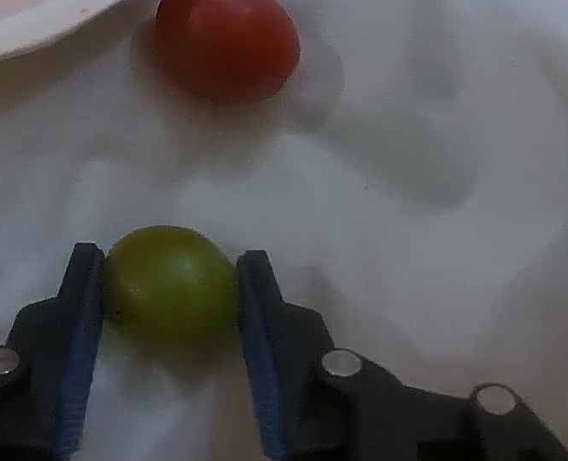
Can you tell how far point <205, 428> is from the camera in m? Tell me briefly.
The depth is 0.126 m.

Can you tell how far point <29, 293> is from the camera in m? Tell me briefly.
The depth is 0.116 m.

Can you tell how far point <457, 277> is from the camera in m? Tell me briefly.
The depth is 0.147 m.

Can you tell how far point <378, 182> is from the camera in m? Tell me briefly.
The depth is 0.149 m.

